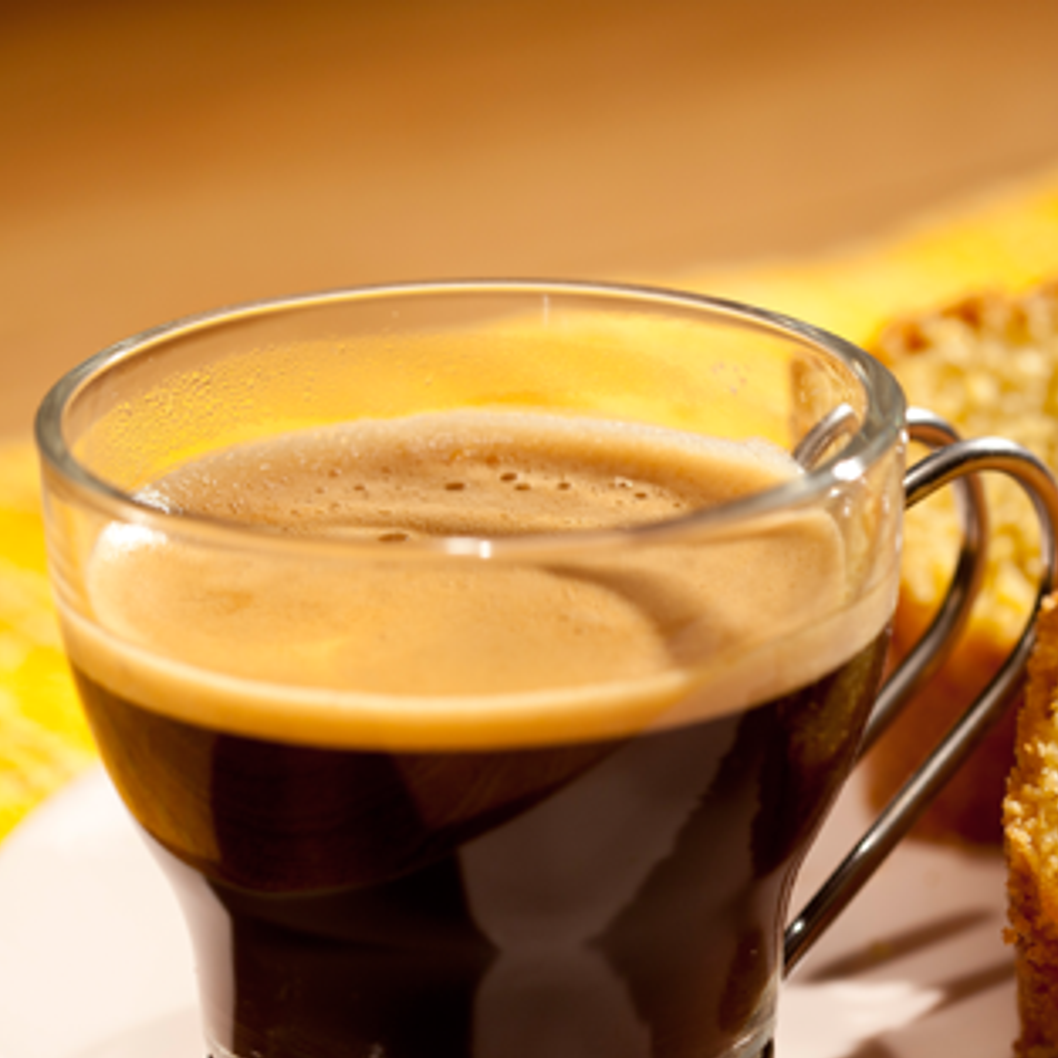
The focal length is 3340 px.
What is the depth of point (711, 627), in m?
0.227
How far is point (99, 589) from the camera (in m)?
0.229
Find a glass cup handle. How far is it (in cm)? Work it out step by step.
Location: (938, 647)
Endpoints: (789, 971), (1012, 444)
Size in the image = √((1012 - 789)² + (971 - 444)²) = 572 px
Physical size ≈ 4.5 cm
Distance from the camera = focal length · physical size / size in the image = 3340 · 4.5 / 572 = 26.3 cm
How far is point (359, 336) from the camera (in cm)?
25.9
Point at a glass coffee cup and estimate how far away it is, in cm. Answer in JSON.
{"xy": [495, 728], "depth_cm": 22.2}
